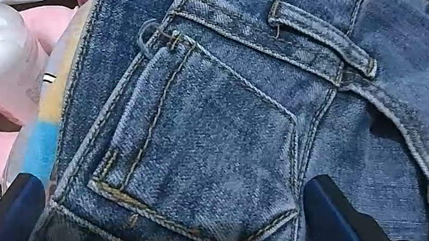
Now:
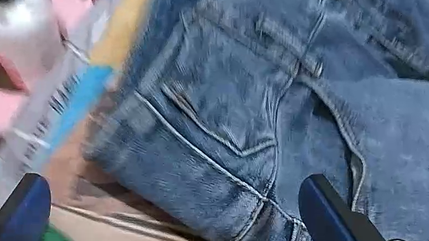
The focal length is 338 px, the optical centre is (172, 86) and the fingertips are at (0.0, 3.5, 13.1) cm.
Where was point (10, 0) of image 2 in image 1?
out of view
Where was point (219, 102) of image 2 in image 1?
[201, 172]
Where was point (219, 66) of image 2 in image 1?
[204, 105]
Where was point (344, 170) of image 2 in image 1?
[419, 209]
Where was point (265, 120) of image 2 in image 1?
[283, 179]
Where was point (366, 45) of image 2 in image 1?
[428, 18]
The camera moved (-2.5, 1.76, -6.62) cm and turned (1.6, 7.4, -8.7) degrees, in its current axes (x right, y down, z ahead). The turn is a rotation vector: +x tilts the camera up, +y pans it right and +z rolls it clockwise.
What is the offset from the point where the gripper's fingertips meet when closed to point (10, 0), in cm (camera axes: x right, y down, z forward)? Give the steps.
Match in image 1: out of view, so can't triangulate
Depth by eye ≈ 25.6 cm
Right of the camera ≈ -13.8 cm
Down from the camera ≈ -7.4 cm
From the fingertips = (right, down, depth) - fingertips = (-13.8, -7.4, 25.6) - (0.0, 3.5, 13.1) = (-13.8, -10.9, 12.5) cm
Between the fingers? no
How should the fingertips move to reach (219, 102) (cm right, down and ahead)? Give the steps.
Match in image 1: (201, 172)
Lens distortion: small
Without the rotation = (201, 172) rotated by (-1.6, -7.4, 8.7) degrees = (143, 182)
Disparity in y = 182 - 102 = 80 px
Pixels from centre = 182 - 86 = 96 px
Depth = (focal length × move down - pixels from centre × move ahead) / disparity = (338 × 1.76 - 96 × (-6.62)) / 80 = (594.88 - (-635.52)) / 80 = 1230.4 / 80 = 15.4 cm
Right of the camera = (x - centre x) × depth / focal length = (219 - 172) × 15.4 / 338 = 2.1 cm
Down from the camera = (y - centre y) × depth / focal length = (102 - 86) × 15.4 / 338 = 0.7 cm
From the fingertips = (right, down, depth) - fingertips = (2.1, 0.7, 15.4) - (0.0, 3.5, 13.1) = (2.1, -2.8, 2.3) cm
Between the fingers? no
